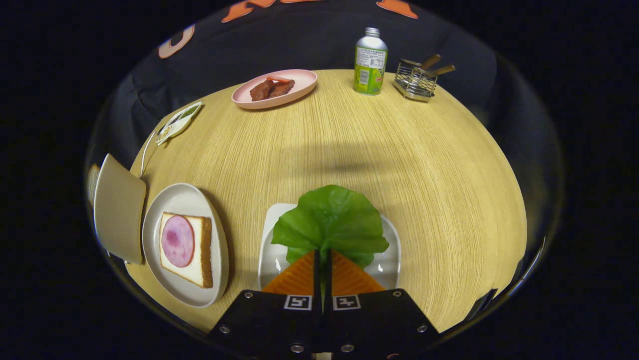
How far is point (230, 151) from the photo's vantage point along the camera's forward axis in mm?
232

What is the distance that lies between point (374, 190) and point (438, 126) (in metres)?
0.22

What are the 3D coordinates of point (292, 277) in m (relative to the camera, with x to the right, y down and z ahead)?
(-0.021, 0.071, 0.095)

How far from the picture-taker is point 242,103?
0.26m

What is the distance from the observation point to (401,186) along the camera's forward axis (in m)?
0.19

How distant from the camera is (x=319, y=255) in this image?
13.0 cm

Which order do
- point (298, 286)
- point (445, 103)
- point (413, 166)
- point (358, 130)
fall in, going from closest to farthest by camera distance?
point (298, 286), point (413, 166), point (358, 130), point (445, 103)

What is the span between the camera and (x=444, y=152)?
210 mm

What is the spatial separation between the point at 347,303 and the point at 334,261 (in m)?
0.06

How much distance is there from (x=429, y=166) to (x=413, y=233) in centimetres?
11.4

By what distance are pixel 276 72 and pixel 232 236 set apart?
0.47m

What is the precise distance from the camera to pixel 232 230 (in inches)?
6.67

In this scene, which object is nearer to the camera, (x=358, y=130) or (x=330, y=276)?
(x=330, y=276)

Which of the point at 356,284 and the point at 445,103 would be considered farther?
the point at 445,103

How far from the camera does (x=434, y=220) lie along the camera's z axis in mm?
164

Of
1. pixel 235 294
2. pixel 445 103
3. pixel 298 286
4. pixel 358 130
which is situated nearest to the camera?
pixel 298 286

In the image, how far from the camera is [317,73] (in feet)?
1.22

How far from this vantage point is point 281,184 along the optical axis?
0.20m

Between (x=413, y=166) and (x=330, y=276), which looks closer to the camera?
(x=330, y=276)

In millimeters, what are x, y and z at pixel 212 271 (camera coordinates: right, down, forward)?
(-135, 118, 137)

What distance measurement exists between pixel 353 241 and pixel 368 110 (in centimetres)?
25.4

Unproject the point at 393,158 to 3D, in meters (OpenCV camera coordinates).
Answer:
(0.095, -0.044, 0.208)

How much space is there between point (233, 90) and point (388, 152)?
1.633 ft
